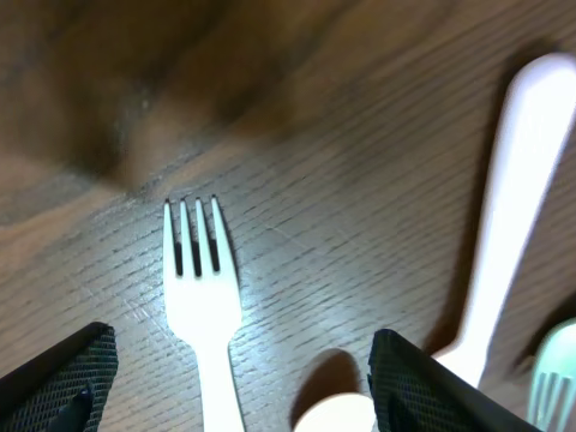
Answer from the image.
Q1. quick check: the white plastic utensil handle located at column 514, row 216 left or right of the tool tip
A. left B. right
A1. B

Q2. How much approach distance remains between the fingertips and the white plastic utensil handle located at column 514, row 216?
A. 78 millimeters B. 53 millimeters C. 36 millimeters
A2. B

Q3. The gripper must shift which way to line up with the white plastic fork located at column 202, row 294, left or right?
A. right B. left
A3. B

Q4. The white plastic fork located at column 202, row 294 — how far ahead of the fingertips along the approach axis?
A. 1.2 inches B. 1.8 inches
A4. B

